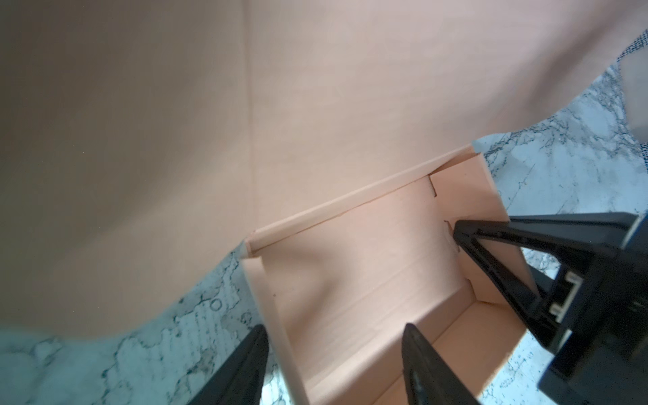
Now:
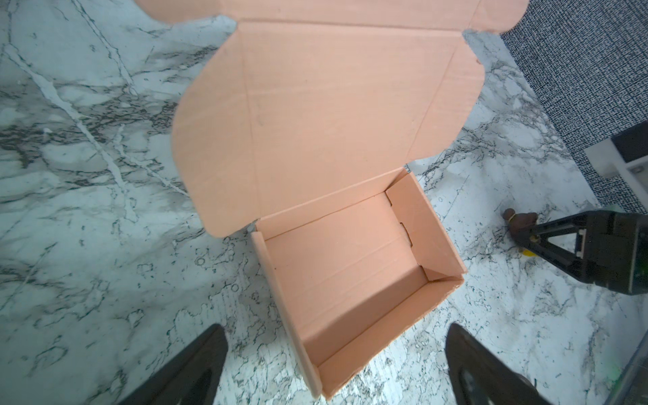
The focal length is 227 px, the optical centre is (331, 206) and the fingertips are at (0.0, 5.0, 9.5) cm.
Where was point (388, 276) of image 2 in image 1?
[428, 298]
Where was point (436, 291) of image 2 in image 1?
[490, 321]
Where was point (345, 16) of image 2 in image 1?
out of view
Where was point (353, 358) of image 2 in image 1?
out of view
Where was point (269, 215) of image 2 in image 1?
[269, 224]
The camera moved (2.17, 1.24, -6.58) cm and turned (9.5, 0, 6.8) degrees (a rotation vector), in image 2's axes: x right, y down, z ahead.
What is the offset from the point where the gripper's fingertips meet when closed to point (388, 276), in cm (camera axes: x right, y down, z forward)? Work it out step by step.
Match in image 1: (428, 298)
Lens distortion: small
Corrected for the turn = (428, 298) rotated by (-9.5, 0, -6.8) degrees = (449, 332)
Parallax in x = 449 - 388 = 61 px
Pixels from centre = 449 - 331 = 118 px
Depth = (focal length * move right - pixels from centre * move ahead) / parallax = (227 * 2.17 - 118 * (-6.58)) / 61 = (492.59 - (-776.44)) / 61 = 1269.03 / 61 = 20.8 cm
Right of the camera ≈ 5.2 cm
Down from the camera ≈ 6.1 cm
From the fingertips = (right, down, depth) - fingertips = (5.2, 6.1, 20.8) - (0.0, 5.0, 9.5) = (5.2, 1.1, 11.3) cm
If I closed now, would that point be between the fingertips? no
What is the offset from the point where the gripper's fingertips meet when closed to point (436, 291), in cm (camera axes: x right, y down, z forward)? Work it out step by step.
Match in image 1: (490, 321)
Lens distortion: small
Corrected for the turn = (490, 321) rotated by (-9.5, 0, -6.8) degrees = (522, 350)
Parallax in x = 522 - 436 = 86 px
Pixels from centre = 522 - 331 = 191 px
Depth = (focal length * move right - pixels from centre * move ahead) / parallax = (227 * 2.17 - 191 * (-6.58)) / 86 = (492.59 - (-1256.78)) / 86 = 1749.37 / 86 = 20.3 cm
Right of the camera ≈ 9.4 cm
Down from the camera ≈ 7.1 cm
From the fingertips = (right, down, depth) - fingertips = (9.4, 7.1, 20.3) - (0.0, 5.0, 9.5) = (9.4, 2.1, 10.8) cm
If I closed now, would that point be between the fingertips? no
